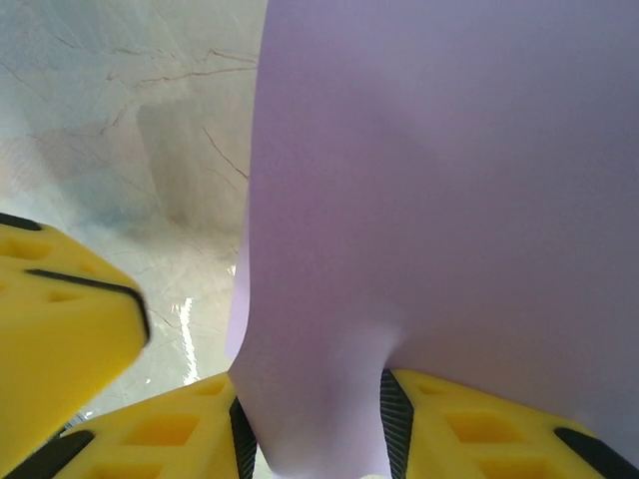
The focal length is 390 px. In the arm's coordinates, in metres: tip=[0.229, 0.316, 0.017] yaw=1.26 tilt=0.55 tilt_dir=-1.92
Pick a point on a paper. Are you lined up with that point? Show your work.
Paper: at (444, 210)
Spot straight below the gripper: (321, 388)
Gap right in the image ≈ 0.022 m
Gap up in the image ≈ 0.047 m
Image right, in the arm's axes = (cos(yaw), sin(yaw)) = (cos(1.26), sin(1.26)) = (0.306, 0.952)
Image up, in the arm's axes = (-sin(yaw), cos(yaw)) = (-0.952, 0.306)
Move = gap right · image right + gap up · image up = 0.022 · (0.306, 0.952) + 0.047 · (-0.952, 0.306) = (-0.038, 0.035) m
Target = tip + move = (0.229, 0.316) + (-0.038, 0.035) = (0.191, 0.351) m
Length of the move = √((-0.038)² + 0.035²) = 0.052 m
Lined up (within 0.02 m)? 0.052 ≥ 0.02, so no
